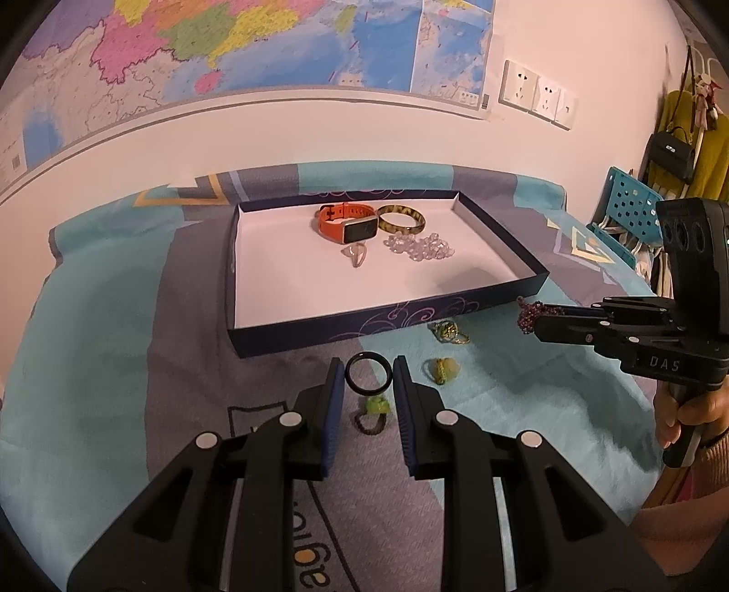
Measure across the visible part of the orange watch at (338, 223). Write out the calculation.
Physical span ~ 6.2 cm
Opposite edges: (318, 223), (377, 223)
Apparent span = 377 - 318 = 59 px
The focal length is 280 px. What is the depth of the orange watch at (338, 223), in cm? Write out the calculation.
Distance from the camera = focal length * physical span / apparent span = 280 * 6.2 / 59 = 29.4 cm
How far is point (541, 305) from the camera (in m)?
0.169
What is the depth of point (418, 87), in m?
0.325
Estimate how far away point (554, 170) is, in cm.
51.2
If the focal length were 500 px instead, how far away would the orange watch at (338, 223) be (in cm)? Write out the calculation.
Distance from the camera = focal length * physical span / apparent span = 500 * 6.2 / 59 = 52.5 cm
